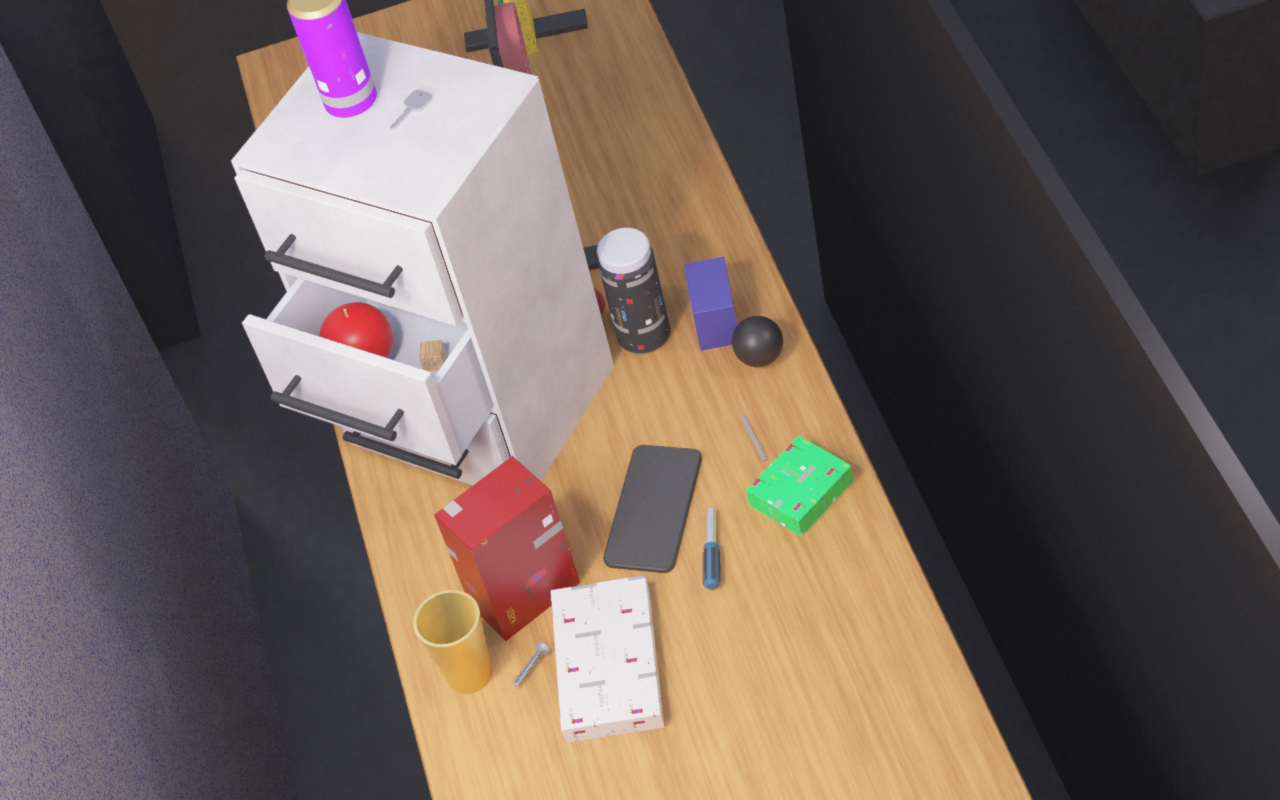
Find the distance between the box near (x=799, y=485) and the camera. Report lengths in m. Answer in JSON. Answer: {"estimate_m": 2.21}
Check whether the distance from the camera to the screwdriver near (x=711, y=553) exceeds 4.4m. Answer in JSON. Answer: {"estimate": false}
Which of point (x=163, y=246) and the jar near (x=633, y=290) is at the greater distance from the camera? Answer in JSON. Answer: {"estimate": "point (x=163, y=246)"}
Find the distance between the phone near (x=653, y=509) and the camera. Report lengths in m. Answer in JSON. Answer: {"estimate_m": 2.25}
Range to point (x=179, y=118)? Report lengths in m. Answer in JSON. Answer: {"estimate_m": 4.09}
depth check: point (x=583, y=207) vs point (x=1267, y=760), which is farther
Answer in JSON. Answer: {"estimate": "point (x=583, y=207)"}
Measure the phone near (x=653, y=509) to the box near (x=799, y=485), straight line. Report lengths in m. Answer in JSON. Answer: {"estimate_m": 0.16}
